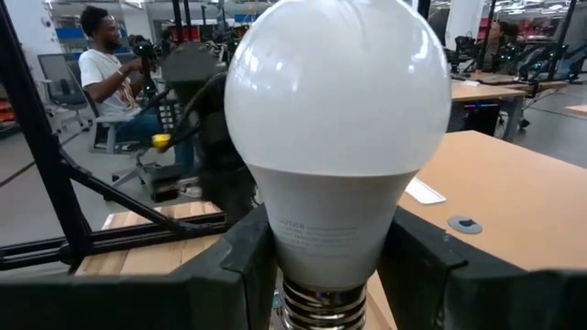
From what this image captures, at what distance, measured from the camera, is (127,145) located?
94.45 inches

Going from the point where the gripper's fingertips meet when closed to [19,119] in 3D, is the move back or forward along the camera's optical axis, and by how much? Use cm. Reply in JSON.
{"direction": "forward", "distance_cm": 44.5}

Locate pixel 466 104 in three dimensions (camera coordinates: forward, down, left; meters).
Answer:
(2.668, -0.553, -1.558)

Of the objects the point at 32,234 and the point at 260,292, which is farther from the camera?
the point at 32,234

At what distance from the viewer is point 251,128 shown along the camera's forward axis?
68 millimetres

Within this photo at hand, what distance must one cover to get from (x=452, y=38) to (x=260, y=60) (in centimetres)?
460.1

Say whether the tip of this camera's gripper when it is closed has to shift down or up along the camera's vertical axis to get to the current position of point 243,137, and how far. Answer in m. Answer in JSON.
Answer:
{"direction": "up", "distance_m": 0.025}

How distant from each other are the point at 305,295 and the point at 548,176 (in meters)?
1.240

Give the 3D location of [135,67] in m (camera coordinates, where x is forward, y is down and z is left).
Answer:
(2.131, -0.705, 1.131)

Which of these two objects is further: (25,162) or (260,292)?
(25,162)

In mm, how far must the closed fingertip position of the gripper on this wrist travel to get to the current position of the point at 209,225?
702

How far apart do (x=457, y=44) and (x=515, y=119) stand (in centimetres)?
118.0

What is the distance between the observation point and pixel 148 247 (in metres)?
0.713

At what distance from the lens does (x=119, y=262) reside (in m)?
0.664

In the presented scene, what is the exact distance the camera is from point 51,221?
2099 mm

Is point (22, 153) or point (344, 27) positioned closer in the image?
point (344, 27)

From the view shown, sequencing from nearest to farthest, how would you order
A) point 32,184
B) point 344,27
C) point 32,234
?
point 344,27, point 32,234, point 32,184

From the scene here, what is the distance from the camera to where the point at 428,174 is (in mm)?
1016

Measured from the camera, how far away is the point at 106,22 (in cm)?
220.1

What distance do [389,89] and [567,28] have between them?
172.63 inches

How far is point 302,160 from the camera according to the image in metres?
0.064

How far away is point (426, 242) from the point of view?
7.0 cm

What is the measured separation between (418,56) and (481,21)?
4.715m

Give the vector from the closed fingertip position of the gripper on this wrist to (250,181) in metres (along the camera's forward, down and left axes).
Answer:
(0.259, 0.001, 0.062)

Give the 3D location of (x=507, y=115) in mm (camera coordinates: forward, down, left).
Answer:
(3073, -524, -2228)

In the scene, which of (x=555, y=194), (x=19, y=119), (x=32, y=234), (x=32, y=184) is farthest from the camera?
(x=32, y=184)

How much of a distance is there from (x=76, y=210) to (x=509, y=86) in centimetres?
337.0
